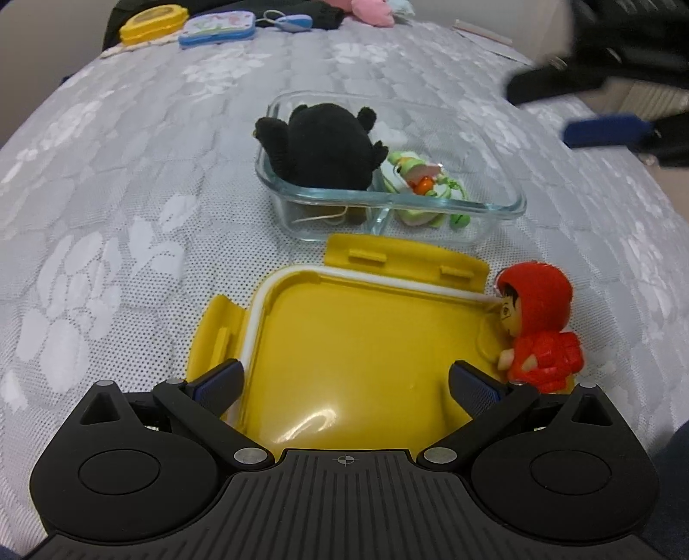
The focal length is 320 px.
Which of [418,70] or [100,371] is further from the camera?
[418,70]

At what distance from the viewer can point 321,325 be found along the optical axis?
18.4 centimetres

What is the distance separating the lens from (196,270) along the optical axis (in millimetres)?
192

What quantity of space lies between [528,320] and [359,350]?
0.316ft

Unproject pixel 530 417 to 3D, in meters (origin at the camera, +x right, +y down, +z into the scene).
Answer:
(0.056, 0.040, 0.080)

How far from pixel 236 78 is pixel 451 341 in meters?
0.41

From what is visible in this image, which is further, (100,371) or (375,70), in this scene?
(375,70)

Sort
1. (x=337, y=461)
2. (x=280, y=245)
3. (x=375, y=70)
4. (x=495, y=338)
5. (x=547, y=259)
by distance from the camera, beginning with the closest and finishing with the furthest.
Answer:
(x=337, y=461) → (x=495, y=338) → (x=280, y=245) → (x=547, y=259) → (x=375, y=70)

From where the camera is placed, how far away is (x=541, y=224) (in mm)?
278

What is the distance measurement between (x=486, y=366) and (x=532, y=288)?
56 millimetres

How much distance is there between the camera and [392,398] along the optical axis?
16.6 centimetres

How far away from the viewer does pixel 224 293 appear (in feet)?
0.62

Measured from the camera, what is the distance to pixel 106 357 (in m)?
0.15

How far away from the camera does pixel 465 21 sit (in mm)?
862

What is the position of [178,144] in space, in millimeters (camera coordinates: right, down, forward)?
(-161, -136, 261)

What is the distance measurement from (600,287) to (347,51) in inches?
21.42

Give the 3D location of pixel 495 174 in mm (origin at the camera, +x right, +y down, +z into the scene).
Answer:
(163, -121, 310)

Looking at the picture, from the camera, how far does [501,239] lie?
0.25 meters

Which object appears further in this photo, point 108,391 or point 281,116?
point 281,116

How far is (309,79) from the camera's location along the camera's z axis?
37.4 cm

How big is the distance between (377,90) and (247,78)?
0.585 ft

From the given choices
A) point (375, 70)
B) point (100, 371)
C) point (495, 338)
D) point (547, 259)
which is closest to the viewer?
point (100, 371)

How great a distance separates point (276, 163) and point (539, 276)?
0.17 m
